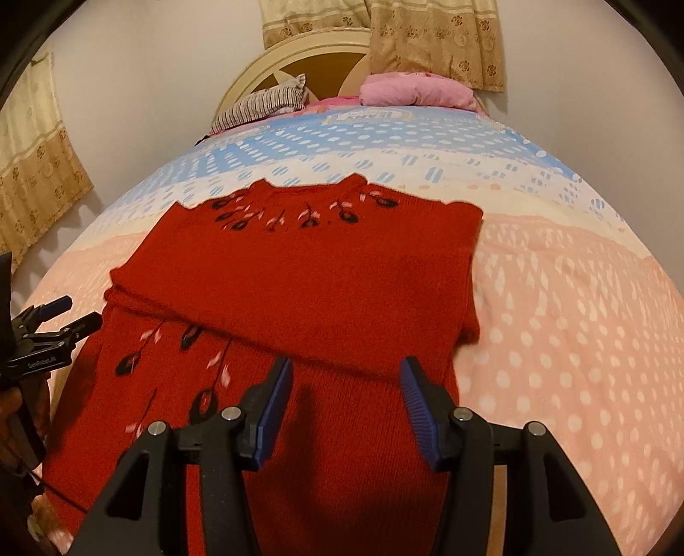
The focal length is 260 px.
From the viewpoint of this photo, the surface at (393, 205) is 27.0 cm away.
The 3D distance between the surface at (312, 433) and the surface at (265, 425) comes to 5.1 cm.
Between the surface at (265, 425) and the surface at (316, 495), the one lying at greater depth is the surface at (316, 495).
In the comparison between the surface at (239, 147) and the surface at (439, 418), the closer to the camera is the surface at (439, 418).
